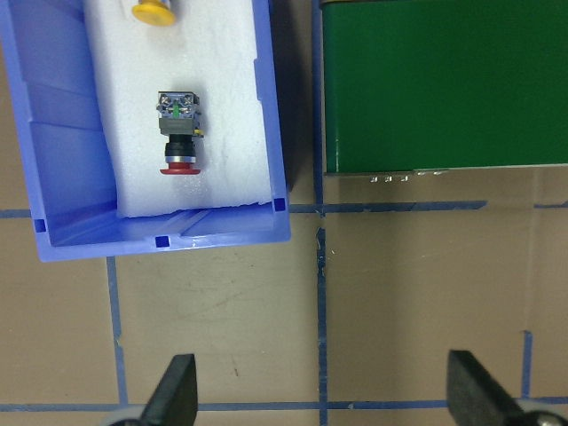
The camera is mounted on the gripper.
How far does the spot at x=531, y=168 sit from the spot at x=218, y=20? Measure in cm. 36.3 centimetres or so.
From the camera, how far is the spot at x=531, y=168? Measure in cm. Close to 45.4 centimetres.
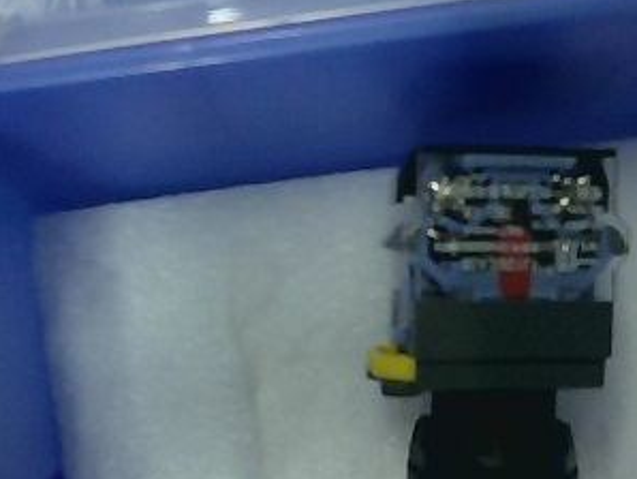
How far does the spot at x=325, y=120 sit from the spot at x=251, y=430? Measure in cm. 7.0 centimetres or so.
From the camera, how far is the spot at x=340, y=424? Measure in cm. Close to 21.6 centimetres.
